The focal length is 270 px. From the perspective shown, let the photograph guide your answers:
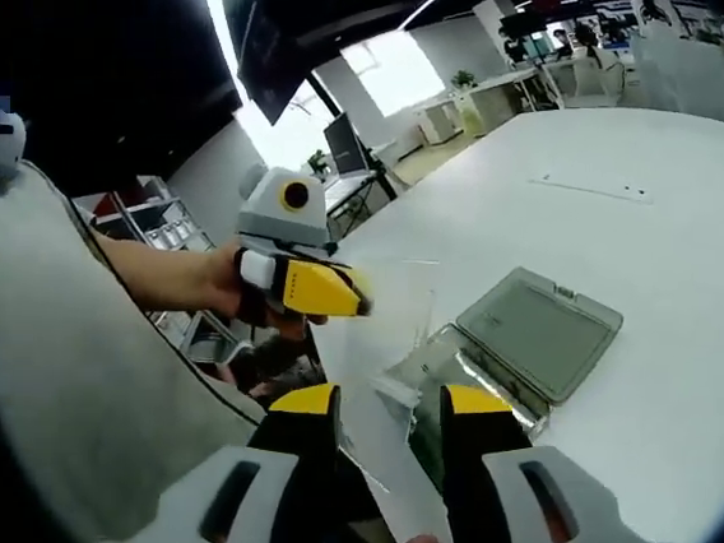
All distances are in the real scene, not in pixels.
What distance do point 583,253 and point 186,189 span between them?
4890mm

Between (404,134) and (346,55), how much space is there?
188.3cm

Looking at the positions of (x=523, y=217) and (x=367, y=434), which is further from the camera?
(x=523, y=217)

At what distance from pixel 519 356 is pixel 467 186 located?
54.6 cm

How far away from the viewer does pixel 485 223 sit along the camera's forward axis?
484 millimetres

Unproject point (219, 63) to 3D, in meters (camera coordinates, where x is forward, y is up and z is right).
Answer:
(2.237, 2.568, -1.843)

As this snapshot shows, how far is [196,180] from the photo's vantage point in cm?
367.0

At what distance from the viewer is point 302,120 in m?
3.72

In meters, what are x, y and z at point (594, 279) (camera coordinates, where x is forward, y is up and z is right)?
(0.243, -0.012, 0.290)

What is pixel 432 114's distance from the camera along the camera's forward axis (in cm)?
393.6

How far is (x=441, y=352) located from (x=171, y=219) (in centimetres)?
341.0

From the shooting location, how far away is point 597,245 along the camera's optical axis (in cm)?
27.1

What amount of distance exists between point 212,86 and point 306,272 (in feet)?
13.25

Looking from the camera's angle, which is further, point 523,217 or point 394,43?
point 394,43

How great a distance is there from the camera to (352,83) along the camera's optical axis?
12.642 feet

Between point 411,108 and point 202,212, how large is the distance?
4074 millimetres

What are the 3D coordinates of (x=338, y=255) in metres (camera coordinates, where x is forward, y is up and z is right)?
(0.801, 0.047, -0.070)

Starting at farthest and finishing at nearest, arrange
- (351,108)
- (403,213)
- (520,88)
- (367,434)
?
(351,108) → (520,88) → (403,213) → (367,434)

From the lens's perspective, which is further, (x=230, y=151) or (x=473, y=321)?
(x=230, y=151)

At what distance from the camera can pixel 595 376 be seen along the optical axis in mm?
171

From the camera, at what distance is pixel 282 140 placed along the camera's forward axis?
3779mm

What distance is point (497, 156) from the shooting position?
706mm

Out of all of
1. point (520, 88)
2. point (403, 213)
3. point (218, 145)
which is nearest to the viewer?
point (403, 213)
